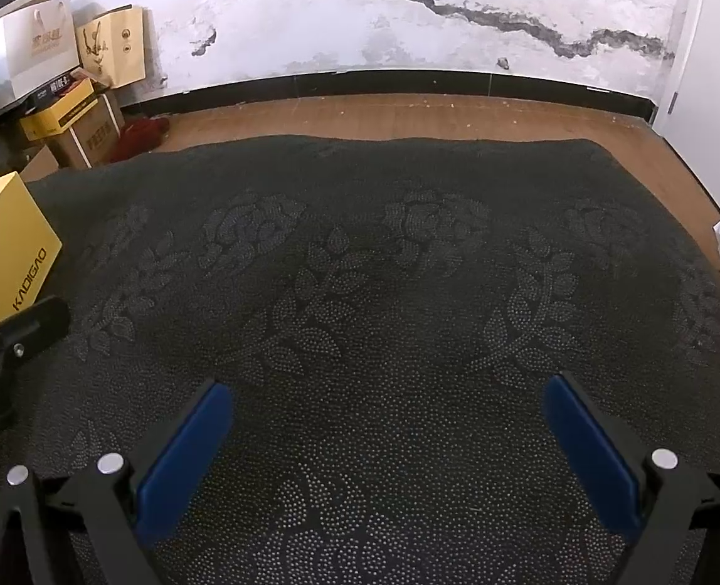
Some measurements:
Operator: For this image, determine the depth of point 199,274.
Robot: 301 mm
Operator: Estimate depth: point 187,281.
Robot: 297 mm
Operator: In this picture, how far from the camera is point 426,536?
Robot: 176 mm
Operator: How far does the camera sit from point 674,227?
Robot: 294 mm
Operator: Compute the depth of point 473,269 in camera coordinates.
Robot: 283 mm
